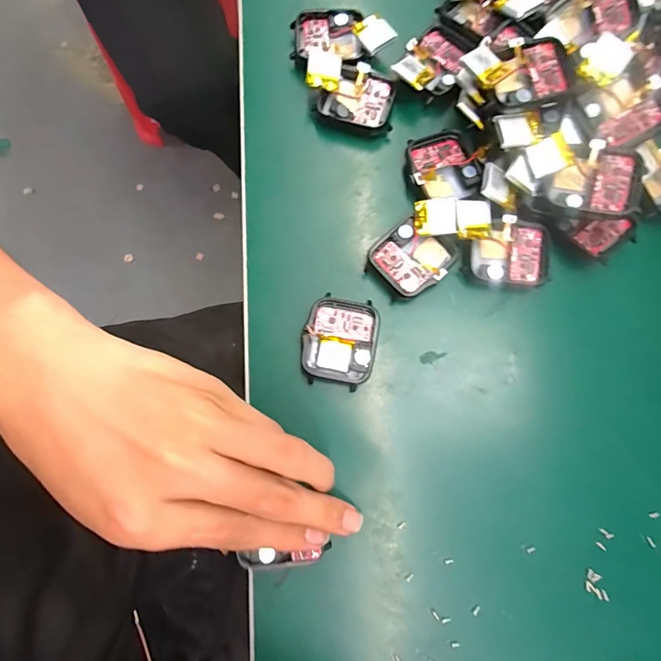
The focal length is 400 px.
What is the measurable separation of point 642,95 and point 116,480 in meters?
0.306

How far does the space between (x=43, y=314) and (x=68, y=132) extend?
117.4 cm

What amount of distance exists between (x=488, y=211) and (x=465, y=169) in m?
0.031

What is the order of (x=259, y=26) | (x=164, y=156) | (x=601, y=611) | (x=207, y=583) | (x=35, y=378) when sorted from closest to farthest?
(x=35, y=378)
(x=601, y=611)
(x=259, y=26)
(x=207, y=583)
(x=164, y=156)

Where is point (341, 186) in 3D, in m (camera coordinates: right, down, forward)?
(0.008, -0.096, 0.269)

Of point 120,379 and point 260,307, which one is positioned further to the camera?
point 260,307

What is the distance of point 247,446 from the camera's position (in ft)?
0.534

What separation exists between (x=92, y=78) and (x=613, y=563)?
1.390 metres

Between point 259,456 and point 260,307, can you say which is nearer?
point 259,456

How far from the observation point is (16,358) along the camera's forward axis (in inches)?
6.48

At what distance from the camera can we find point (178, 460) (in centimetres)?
15.0

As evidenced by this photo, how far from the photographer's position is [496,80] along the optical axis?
8.10 inches

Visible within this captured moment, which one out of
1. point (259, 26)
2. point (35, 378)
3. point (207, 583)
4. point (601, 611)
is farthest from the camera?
point (207, 583)

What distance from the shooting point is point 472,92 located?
0.224 m

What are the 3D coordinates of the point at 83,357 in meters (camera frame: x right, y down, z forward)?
(-0.103, 0.011, 0.170)

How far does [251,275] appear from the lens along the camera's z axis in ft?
0.966

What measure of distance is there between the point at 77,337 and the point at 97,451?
54mm

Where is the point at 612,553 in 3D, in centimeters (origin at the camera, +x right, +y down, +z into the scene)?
(14.0, 11.1, 20.1)

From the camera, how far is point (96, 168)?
105.4 centimetres

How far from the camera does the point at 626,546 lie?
0.662 feet

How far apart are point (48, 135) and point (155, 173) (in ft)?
1.085

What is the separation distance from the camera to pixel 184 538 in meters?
0.155

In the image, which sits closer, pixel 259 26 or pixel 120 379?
pixel 120 379
